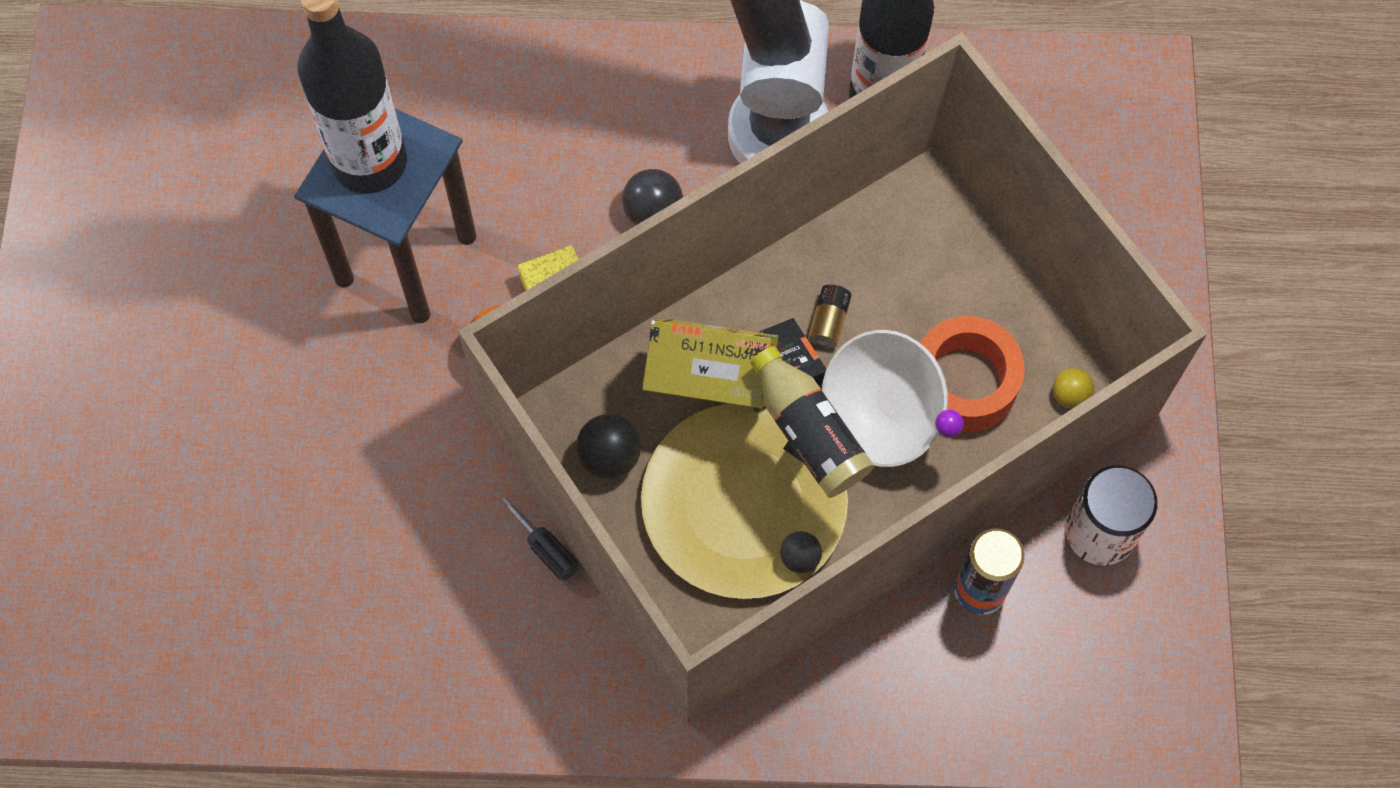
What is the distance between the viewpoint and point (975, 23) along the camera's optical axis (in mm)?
3277

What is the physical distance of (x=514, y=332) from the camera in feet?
6.685

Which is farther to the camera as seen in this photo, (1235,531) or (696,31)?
(1235,531)

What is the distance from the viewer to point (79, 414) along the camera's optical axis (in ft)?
7.163

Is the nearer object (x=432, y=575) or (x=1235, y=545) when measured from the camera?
(x=432, y=575)

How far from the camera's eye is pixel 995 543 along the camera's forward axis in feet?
6.552

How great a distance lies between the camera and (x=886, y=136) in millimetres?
2190

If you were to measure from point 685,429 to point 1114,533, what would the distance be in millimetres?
454

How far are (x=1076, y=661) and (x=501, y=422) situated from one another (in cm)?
63.1

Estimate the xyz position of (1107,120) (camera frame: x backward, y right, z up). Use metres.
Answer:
(-2.316, 0.458, 0.307)

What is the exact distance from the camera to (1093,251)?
2086mm

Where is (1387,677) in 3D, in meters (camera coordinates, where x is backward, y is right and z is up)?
(-2.899, 0.967, -0.399)

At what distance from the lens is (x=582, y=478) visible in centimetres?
215.7

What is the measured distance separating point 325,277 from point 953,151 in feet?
2.299

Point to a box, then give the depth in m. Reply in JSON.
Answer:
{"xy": [705, 362], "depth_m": 2.067}

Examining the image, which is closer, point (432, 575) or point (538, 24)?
point (432, 575)

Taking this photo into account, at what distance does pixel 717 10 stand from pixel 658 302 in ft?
3.941

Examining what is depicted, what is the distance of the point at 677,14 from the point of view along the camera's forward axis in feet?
10.762
